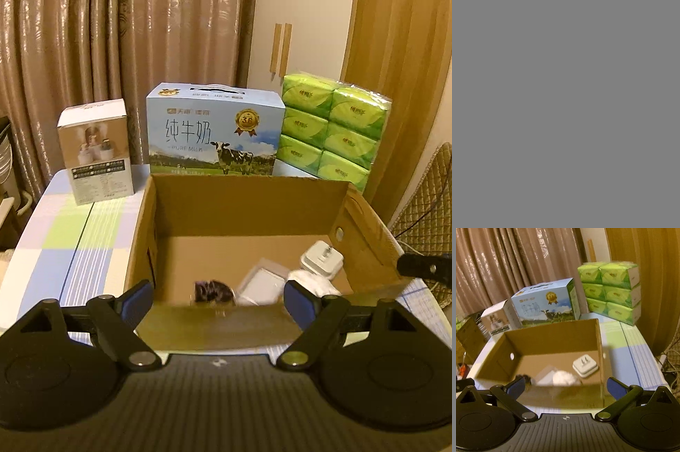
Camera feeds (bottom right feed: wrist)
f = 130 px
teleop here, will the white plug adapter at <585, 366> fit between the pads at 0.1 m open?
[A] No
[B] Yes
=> B
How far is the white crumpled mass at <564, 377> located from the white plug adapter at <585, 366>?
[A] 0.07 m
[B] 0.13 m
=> A
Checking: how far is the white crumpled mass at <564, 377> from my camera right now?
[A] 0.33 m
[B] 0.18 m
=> A
